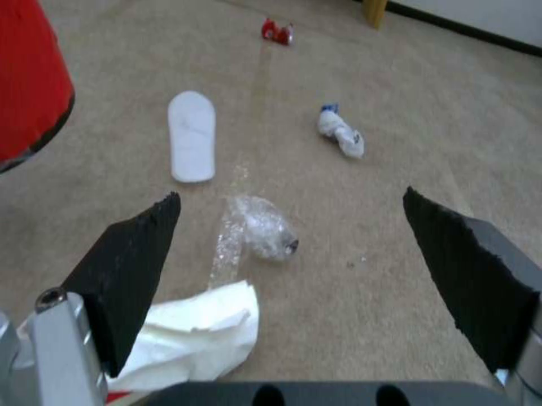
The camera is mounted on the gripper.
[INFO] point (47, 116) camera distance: 0.346 m.
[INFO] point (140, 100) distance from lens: 0.674 m.
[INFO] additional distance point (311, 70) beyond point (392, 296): 0.525 m.
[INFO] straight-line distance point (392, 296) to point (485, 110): 1.018 m.
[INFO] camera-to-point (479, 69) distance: 1.482 m.
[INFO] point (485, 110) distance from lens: 1.128 m.
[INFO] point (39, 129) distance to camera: 0.339 m.
